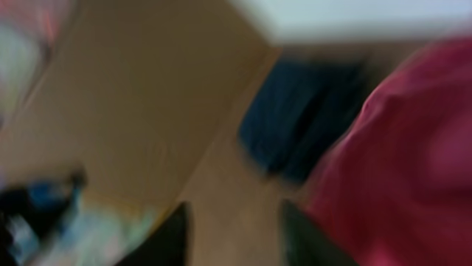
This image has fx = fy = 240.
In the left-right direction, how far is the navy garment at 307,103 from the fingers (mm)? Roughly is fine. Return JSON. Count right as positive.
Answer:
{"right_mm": 129}
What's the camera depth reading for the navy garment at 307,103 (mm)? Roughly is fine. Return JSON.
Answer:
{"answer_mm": 428}
